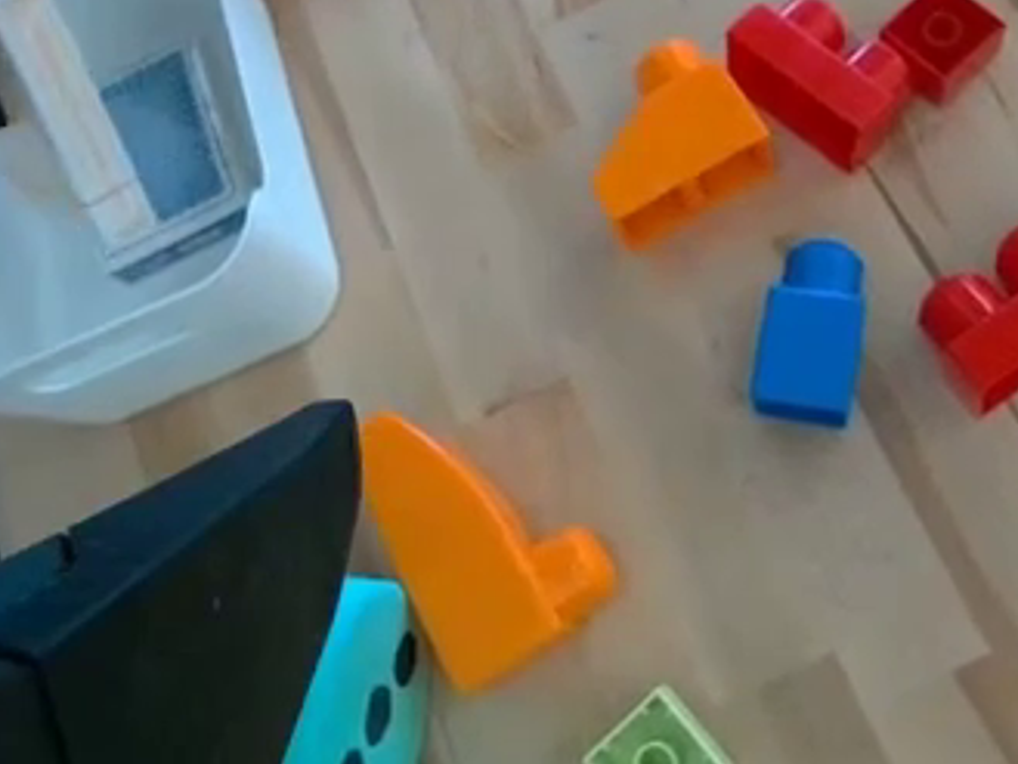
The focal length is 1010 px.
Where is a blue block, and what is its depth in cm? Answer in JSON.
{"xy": [806, 329], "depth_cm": 32.5}
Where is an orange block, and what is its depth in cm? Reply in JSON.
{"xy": [688, 134], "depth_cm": 35.5}
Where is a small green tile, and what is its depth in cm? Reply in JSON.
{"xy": [651, 756], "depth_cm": 30.5}
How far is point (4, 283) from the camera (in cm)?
39.5
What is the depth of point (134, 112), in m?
0.415
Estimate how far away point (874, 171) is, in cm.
37.1
